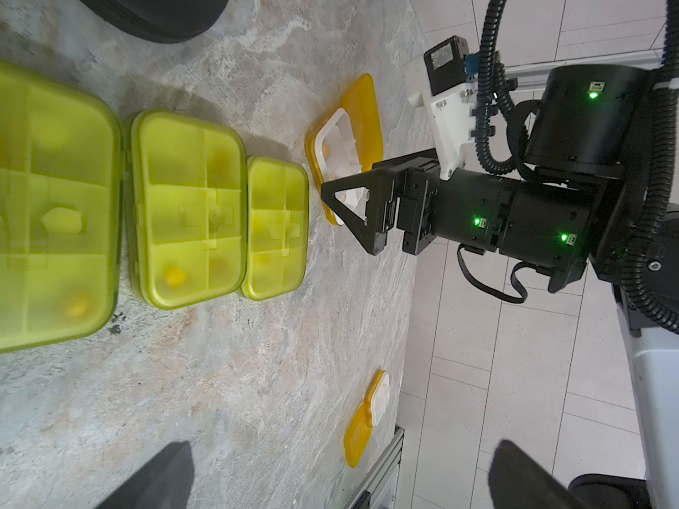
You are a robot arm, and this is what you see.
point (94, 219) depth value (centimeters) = 14.0
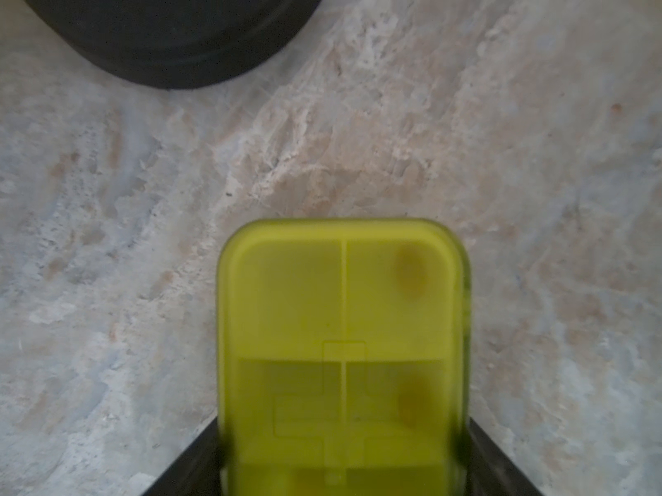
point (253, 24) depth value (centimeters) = 9.0
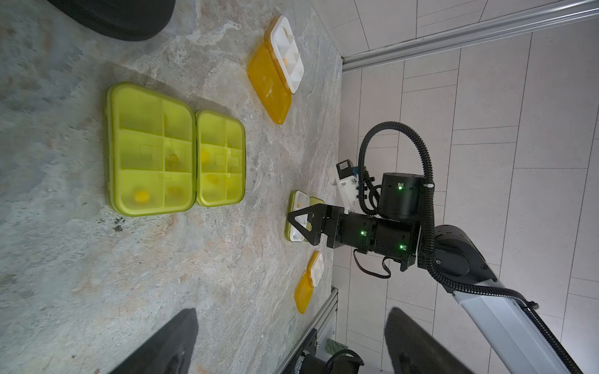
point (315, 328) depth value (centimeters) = 55.0
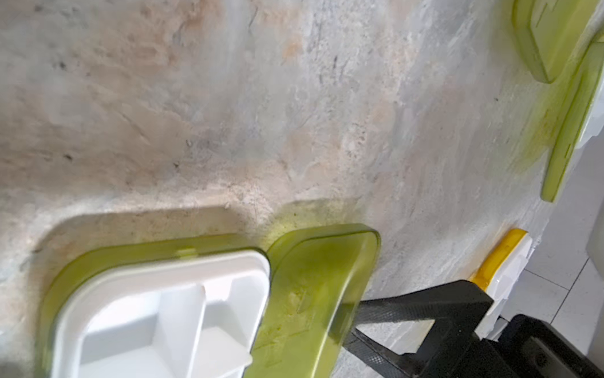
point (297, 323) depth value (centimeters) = 16.4
